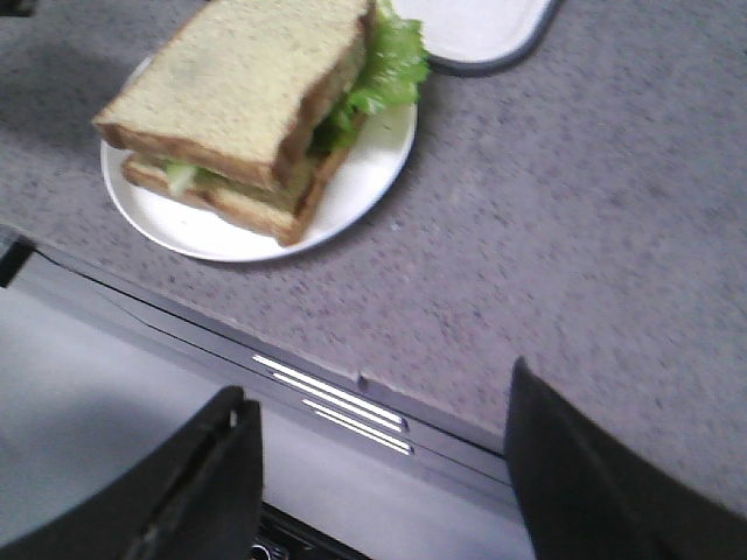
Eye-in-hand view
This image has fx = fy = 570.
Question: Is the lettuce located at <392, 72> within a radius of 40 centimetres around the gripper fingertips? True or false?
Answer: True.

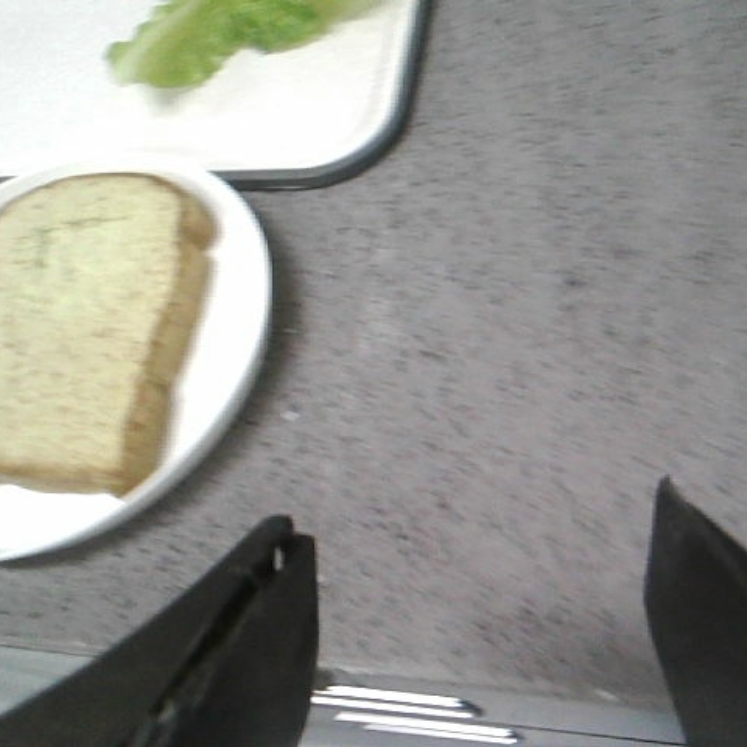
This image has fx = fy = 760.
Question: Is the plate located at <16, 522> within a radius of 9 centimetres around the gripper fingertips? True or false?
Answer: False.

